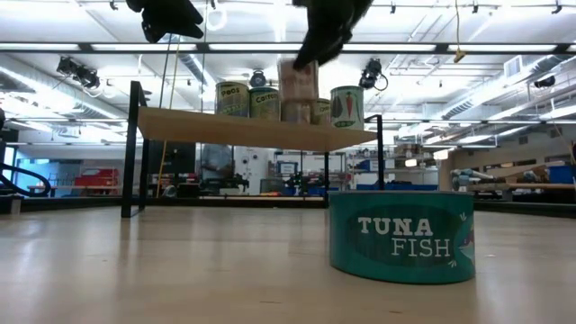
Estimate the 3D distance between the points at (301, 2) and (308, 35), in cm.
9.0
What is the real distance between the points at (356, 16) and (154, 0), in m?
0.278
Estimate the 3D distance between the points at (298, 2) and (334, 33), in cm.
11.8
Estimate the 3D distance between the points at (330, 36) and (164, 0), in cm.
22.2
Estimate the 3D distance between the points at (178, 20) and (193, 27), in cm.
2.4
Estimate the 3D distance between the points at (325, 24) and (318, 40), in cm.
2.7
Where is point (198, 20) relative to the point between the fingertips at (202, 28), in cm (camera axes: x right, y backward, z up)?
0.1, 2.1, 0.2
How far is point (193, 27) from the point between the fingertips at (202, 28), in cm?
2.3
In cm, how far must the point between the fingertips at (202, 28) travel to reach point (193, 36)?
2.3
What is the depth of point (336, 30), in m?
0.388
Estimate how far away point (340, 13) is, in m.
0.359
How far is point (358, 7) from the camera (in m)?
0.424
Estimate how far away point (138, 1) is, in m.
0.415
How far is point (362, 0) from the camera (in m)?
0.421
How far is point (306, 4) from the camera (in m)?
0.465
